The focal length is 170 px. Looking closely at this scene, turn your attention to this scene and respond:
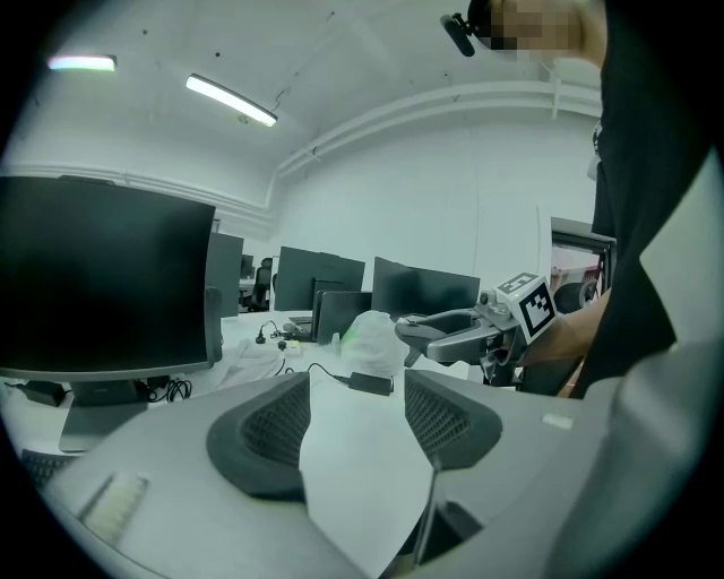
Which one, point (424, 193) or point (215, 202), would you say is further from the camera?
point (215, 202)

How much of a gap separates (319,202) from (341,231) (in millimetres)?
767

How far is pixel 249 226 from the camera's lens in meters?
2.83

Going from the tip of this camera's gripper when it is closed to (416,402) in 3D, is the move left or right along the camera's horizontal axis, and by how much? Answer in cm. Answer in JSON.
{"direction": "right", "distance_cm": 2.7}

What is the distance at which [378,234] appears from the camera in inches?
70.64

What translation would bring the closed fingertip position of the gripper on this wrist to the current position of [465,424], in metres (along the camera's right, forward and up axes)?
(0.035, -0.057, -0.003)

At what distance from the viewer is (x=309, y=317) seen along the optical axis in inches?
44.97

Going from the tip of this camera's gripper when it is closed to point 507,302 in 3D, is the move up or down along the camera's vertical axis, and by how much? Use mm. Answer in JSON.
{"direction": "up", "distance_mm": 35}

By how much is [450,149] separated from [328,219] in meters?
1.72

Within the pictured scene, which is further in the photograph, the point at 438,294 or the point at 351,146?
the point at 351,146

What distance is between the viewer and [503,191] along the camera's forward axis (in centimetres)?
107.3

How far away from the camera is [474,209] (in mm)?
1232

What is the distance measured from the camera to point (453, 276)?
3.935 ft

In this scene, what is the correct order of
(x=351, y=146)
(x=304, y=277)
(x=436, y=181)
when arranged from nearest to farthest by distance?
1. (x=304, y=277)
2. (x=436, y=181)
3. (x=351, y=146)

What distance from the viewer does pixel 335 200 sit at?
87.68 inches

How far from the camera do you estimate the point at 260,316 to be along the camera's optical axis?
3.292 ft

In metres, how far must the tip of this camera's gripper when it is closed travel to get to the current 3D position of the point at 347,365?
0.48

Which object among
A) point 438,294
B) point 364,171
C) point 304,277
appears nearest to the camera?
point 304,277

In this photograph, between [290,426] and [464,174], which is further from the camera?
[464,174]

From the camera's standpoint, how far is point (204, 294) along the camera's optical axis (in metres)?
0.26

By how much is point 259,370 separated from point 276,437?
497 mm

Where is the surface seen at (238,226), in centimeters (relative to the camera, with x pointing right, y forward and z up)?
(-230.9, 269.3, 116.1)

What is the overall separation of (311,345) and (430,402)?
0.73m

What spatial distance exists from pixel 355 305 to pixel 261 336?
45.6cm

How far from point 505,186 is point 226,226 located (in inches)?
157.18

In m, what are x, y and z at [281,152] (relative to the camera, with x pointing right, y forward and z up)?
(-1.432, 2.400, 2.441)

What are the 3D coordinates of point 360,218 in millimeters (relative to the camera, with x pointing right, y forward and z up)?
(-14, 1953, 835)
